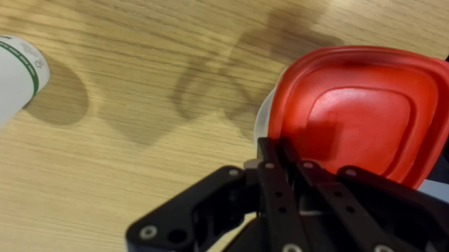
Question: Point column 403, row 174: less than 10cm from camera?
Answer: No

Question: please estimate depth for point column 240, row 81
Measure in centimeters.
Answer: 28.0cm

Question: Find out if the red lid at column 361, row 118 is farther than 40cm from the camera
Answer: No

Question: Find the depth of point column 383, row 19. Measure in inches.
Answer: 9.5in

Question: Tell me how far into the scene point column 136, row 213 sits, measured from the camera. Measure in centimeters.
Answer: 41.6cm

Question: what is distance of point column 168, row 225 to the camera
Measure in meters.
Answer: 0.087m

